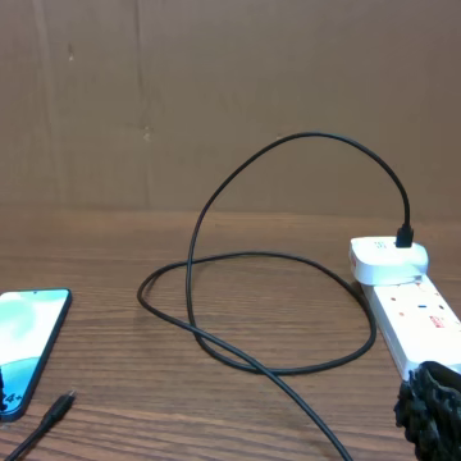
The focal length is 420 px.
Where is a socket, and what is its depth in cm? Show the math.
Location: (427, 319)
Edge pixels: (388, 345), (455, 316)
Apparent size = √((455 − 388)² + (345 − 316)²) = 73 px
Physical size ≈ 6.4 cm
Depth = focal length × physical size / apparent size = 420 × 6.4 / 73 = 36.8 cm
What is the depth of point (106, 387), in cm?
32.7
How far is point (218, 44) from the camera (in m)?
0.54
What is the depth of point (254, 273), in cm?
47.5
